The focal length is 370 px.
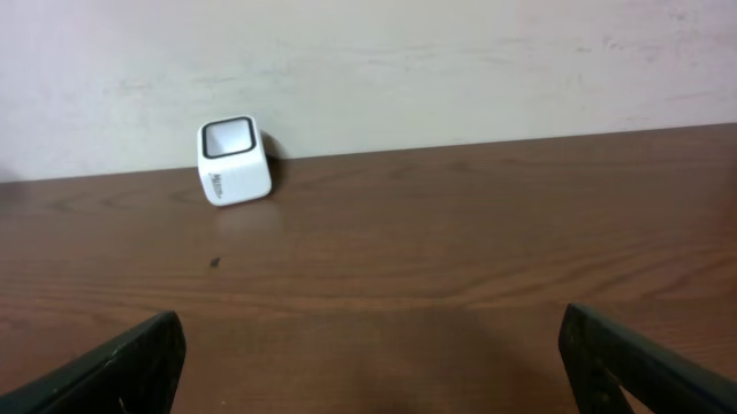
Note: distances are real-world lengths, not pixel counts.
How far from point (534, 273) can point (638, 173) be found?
25.0cm

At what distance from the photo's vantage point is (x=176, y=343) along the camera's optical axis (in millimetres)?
93

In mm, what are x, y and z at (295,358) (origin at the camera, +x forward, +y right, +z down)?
(285, -53, 117)

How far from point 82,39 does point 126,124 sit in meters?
0.131

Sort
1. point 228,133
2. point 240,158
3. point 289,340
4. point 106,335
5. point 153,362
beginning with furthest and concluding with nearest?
1. point 228,133
2. point 240,158
3. point 106,335
4. point 289,340
5. point 153,362

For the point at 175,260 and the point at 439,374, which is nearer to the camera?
the point at 439,374

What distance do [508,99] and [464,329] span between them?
39.5cm

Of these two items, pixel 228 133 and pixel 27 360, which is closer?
pixel 27 360

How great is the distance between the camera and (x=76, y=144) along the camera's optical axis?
2.071 ft

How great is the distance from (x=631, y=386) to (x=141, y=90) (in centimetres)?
67.9

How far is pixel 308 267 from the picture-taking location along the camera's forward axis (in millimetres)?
376

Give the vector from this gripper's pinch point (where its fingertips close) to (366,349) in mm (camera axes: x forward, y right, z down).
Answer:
(190, 1, 75)

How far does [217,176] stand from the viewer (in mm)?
479

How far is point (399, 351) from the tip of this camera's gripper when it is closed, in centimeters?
20.1

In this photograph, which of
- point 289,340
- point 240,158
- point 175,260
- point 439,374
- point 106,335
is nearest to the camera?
point 439,374

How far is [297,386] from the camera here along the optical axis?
0.264 m

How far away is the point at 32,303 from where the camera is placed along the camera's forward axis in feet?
1.234

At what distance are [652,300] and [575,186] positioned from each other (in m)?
0.189

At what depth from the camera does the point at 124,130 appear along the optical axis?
61.4cm

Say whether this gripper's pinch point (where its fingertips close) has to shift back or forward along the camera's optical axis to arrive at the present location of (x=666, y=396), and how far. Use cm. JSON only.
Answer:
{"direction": "back", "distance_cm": 3.2}

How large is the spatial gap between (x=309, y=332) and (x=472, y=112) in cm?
41.9

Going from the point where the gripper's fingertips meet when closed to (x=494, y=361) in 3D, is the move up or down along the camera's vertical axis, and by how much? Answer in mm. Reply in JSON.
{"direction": "down", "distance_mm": 76}

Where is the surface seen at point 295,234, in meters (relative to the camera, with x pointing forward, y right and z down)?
(0.429, -0.080, 0.033)

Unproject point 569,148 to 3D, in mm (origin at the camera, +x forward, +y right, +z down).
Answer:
(540, 297, -82)

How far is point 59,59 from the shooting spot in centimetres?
55.9

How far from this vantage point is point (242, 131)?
1.716 feet

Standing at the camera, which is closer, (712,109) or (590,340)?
(590,340)
